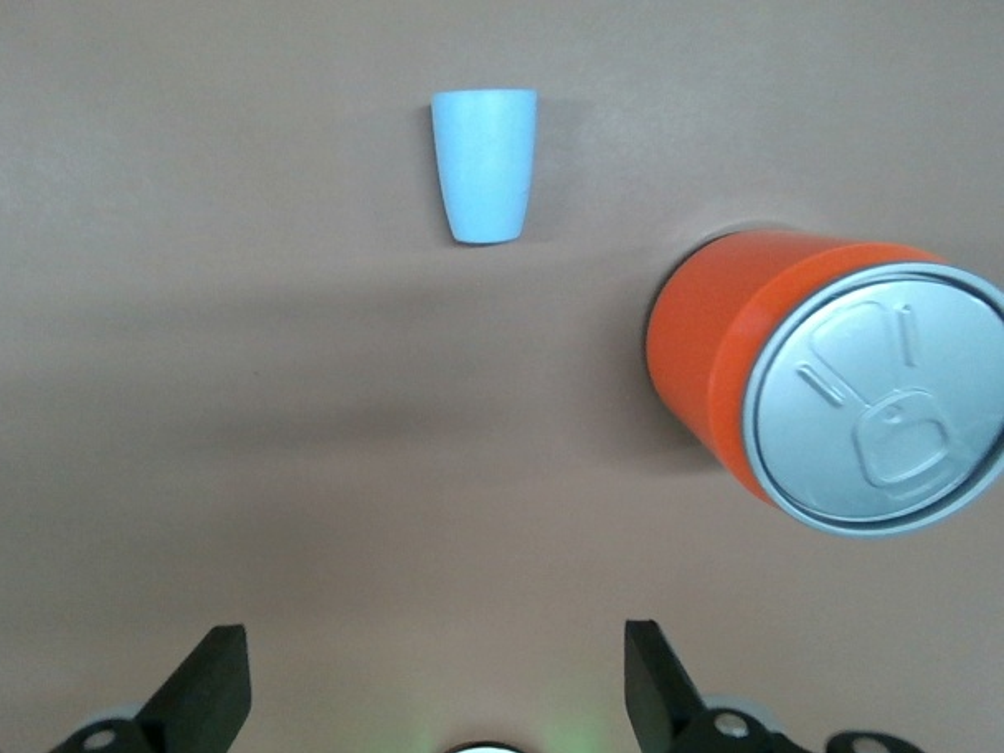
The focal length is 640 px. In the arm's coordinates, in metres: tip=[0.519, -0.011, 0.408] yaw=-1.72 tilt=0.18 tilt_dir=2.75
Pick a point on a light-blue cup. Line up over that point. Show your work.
Light-blue cup: at (484, 127)
Going straight down, the gripper lands at: (481, 333)
Gap right in the image ≈ 0.006 m
Gap up in the image ≈ 0.159 m
Image right, in the arm's axes = (cos(yaw), sin(yaw)) = (cos(-1.72), sin(-1.72)) = (-0.149, -0.989)
Image up, in the arm's axes = (-sin(yaw), cos(yaw)) = (0.989, -0.149)
Move = gap right × image right + gap up × image up = 0.006 × (-0.149, -0.989) + 0.159 × (0.989, -0.149) = (0.156, -0.030) m
Goal = tip + move = (0.519, -0.011) + (0.156, -0.030) = (0.675, -0.041) m
Distance to move = √(0.156² + (-0.030)²) = 0.159 m
Lined up to begin with (within 0.02 m)? 0.159 ≥ 0.02, so no
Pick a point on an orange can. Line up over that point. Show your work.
Orange can: at (833, 364)
Going straight down, the gripper lands at: (481, 333)
Gap right in the image ≈ 0.204 m
Gap up in the image ≈ 0.018 m, ignoring height (the point only appears below the landing spot because of the viewpoint)
Image right, in the arm's axes = (cos(yaw), sin(yaw)) = (cos(-1.72), sin(-1.72)) = (-0.149, -0.989)
Image up, in the arm's axes = (-sin(yaw), cos(yaw)) = (0.989, -0.149)
Move = gap right × image right + gap up × image up = 0.204 × (-0.149, -0.989) + 0.018 × (0.989, -0.149) = (-0.013, -0.204) m
Goal = tip + move = (0.519, -0.011) + (-0.013, -0.204) = (0.506, -0.215) m
Distance to move = √((-0.013)² + (-0.204)²) = 0.204 m
Lined up to begin with (within 0.02 m)? 0.204 ≥ 0.02, so no
